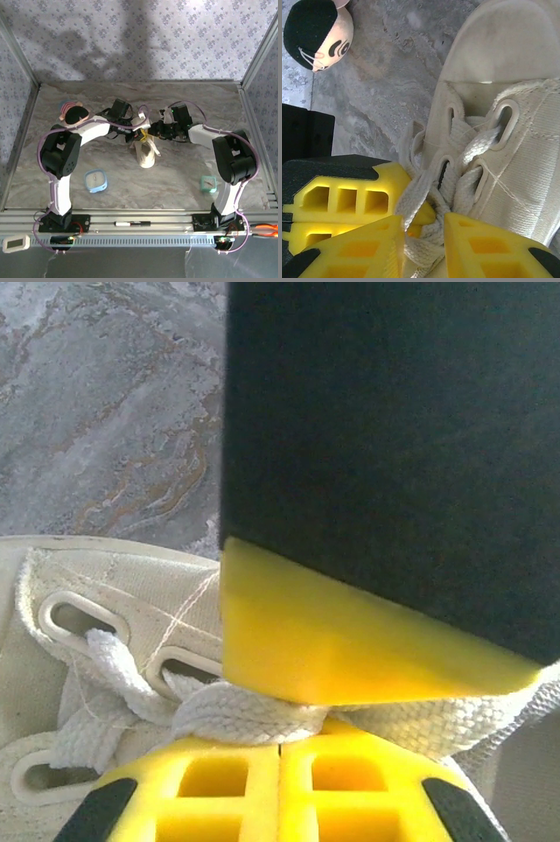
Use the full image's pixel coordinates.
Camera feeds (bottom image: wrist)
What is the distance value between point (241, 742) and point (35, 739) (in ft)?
0.196

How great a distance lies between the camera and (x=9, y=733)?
4.12 inches

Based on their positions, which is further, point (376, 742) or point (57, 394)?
point (57, 394)

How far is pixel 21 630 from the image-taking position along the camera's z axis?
0.363 feet

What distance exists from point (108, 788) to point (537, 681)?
2.18 inches

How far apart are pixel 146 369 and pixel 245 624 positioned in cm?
18.9

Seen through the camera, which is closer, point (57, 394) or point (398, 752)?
point (398, 752)

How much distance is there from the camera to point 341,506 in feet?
0.127

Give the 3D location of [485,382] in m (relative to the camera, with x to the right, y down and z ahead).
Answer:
(0.015, -0.013, 0.033)

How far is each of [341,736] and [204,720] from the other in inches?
0.87

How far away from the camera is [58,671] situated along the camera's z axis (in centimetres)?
10.9

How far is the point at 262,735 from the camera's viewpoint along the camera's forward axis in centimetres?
7.0

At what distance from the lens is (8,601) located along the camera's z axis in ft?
0.367

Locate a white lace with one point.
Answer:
(244, 708)

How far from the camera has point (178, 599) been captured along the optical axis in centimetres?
11.1

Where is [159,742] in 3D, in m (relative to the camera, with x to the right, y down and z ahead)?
(-0.026, 0.039, 0.097)

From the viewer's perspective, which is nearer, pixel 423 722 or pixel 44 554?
pixel 423 722

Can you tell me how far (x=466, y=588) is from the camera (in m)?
0.041
